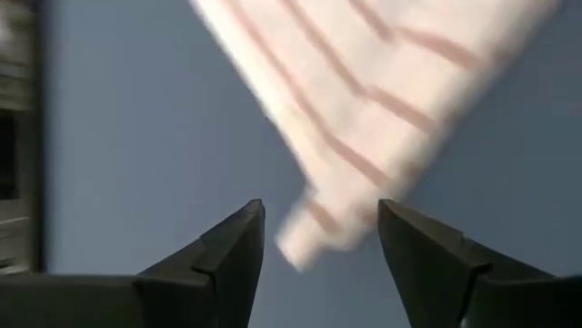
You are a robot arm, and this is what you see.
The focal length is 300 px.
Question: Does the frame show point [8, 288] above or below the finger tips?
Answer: below

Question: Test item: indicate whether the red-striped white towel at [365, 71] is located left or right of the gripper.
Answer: right

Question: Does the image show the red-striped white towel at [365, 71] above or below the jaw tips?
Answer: above

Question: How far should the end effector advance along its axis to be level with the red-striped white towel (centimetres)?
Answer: 9.3

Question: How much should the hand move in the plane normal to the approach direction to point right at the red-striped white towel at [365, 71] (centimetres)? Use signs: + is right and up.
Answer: (3.4, 4.9)

